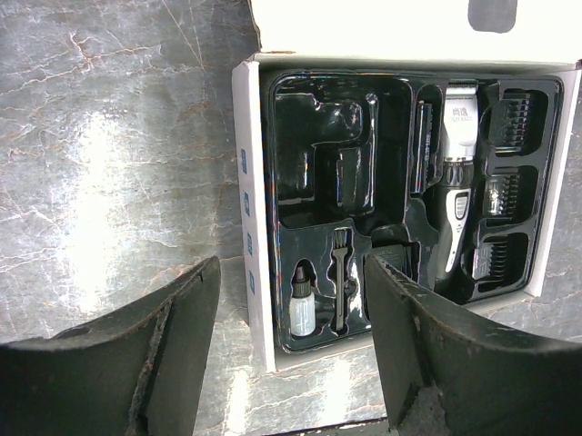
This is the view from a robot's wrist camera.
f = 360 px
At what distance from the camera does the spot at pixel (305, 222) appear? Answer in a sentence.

The spot at pixel (305, 222) sits 24.7 centimetres from the camera.

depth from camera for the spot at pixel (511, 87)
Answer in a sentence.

The depth of the spot at pixel (511, 87) is 27.4 centimetres.

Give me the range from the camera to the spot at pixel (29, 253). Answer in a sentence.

In this image, the depth of the spot at pixel (29, 253) is roughly 23.2 centimetres.

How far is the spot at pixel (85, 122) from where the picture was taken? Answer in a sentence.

The camera is separated from the spot at pixel (85, 122) by 22.4 centimetres.

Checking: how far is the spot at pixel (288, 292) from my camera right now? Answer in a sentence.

The photo places the spot at pixel (288, 292) at a depth of 24.7 centimetres.

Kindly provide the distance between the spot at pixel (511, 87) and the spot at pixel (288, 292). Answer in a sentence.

The 3D distance between the spot at pixel (511, 87) and the spot at pixel (288, 292) comes to 23.2 centimetres.

